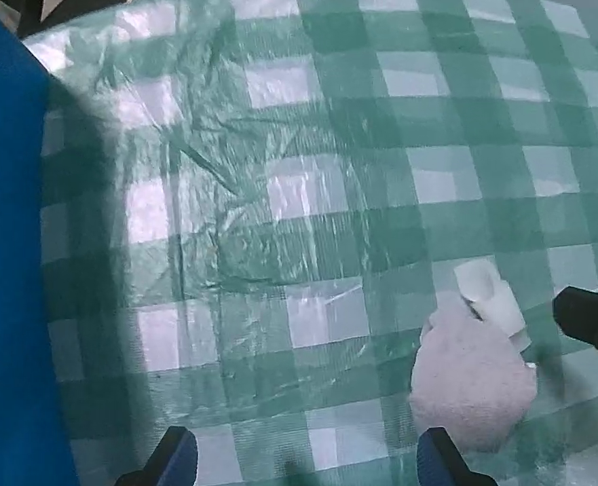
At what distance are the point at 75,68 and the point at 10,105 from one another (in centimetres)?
5.5

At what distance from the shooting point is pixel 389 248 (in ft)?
0.63

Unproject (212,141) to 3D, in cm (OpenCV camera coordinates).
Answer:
(-4.1, -5.1, 19.7)

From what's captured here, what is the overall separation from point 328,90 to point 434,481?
0.18 metres

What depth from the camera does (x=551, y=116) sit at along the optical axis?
210 millimetres

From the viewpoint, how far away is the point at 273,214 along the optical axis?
0.629ft

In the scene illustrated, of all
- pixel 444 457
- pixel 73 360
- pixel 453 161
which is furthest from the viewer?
pixel 453 161

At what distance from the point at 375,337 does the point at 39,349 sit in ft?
0.53

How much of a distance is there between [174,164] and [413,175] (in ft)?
0.38

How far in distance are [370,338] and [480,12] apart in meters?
0.22

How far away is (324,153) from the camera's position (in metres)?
0.20

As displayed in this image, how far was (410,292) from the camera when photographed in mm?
188

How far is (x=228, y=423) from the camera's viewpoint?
0.17 m

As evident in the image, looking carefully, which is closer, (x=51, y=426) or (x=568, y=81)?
(x=51, y=426)

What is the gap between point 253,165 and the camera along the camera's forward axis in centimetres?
19.6

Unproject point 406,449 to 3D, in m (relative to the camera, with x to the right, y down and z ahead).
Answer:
(0.052, 0.096, 0.175)

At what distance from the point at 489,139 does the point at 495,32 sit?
0.08 meters

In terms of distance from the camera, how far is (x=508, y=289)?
177mm

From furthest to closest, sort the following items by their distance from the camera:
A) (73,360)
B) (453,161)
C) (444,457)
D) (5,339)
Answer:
(453,161) > (73,360) > (5,339) > (444,457)

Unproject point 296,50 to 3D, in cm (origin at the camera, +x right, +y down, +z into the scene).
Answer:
(-0.2, -10.5, 20.8)

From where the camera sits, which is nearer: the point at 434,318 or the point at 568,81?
the point at 434,318

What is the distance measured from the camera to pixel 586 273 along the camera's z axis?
0.635ft

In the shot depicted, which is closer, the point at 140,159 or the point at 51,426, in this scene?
the point at 51,426
